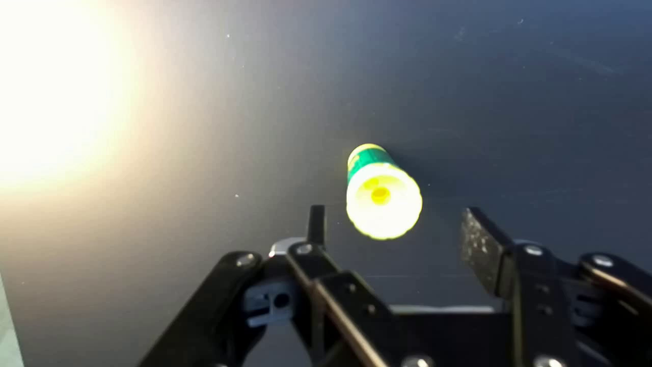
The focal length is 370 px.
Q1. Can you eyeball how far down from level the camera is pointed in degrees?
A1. 81 deg

